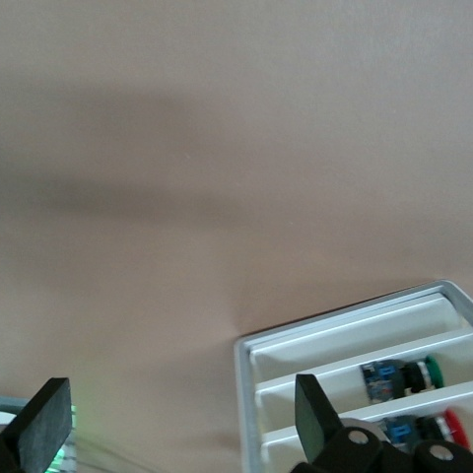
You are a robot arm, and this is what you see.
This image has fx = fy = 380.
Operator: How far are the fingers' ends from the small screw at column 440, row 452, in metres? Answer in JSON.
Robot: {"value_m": 0.098}
